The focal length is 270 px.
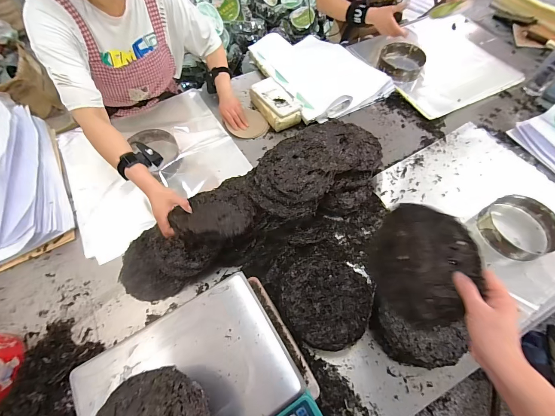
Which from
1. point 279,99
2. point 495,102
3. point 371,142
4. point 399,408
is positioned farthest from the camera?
point 495,102

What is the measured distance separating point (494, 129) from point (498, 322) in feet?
2.885

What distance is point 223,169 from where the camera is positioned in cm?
85.7

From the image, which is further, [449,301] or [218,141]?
[218,141]

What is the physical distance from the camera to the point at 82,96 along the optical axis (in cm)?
68.0

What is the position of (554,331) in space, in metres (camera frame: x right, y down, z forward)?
(0.829, 0.370, 0.808)

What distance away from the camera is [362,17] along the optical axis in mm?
1088

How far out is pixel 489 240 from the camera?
731 millimetres

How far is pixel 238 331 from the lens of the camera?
47.8 centimetres

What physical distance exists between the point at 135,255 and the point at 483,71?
4.733ft

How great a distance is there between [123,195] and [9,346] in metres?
0.423

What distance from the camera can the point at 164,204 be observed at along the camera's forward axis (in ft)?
2.036

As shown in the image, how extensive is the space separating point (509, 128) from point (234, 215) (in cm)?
103.9

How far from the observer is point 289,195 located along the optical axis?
2.163 feet

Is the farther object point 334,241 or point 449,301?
point 334,241

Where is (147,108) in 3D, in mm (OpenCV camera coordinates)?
(-482, -372, 1005)

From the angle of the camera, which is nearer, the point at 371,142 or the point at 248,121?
the point at 371,142

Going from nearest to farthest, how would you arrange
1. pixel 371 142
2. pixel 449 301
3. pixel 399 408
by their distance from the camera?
pixel 449 301
pixel 399 408
pixel 371 142

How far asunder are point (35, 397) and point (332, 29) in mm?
1654

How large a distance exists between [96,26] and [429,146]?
1042 mm

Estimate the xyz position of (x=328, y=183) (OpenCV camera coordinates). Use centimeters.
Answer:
(12.6, -6.1, 66.3)

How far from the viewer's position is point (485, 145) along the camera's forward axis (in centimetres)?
90.5

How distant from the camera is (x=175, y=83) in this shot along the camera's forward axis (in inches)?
41.14
